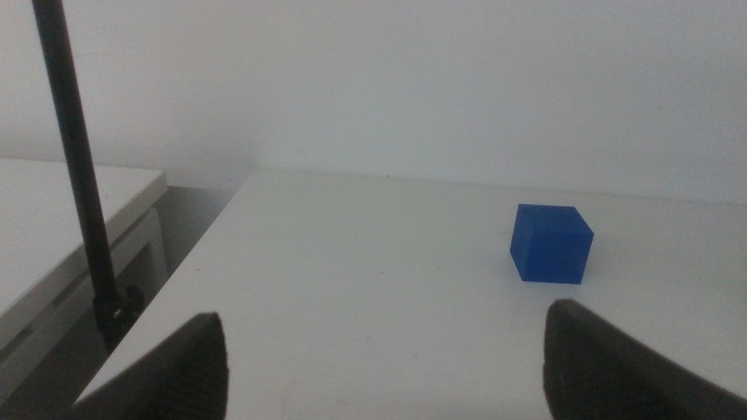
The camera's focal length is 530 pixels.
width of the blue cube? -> about 6.9 cm
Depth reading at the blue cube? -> about 44.4 cm
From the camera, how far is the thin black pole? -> about 44.0 cm
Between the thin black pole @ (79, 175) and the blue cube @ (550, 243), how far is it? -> about 39.5 cm
